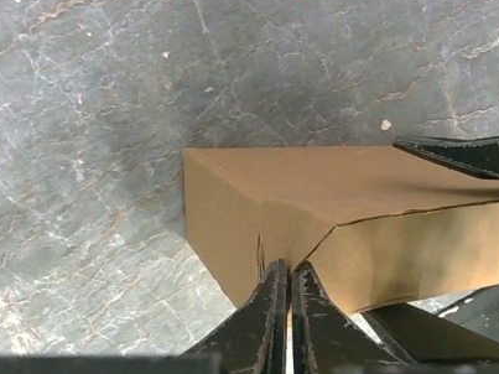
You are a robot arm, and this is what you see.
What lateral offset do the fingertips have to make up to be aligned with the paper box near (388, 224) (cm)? 3.2 cm to the right.
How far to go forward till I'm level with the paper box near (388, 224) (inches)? 0.6 in.
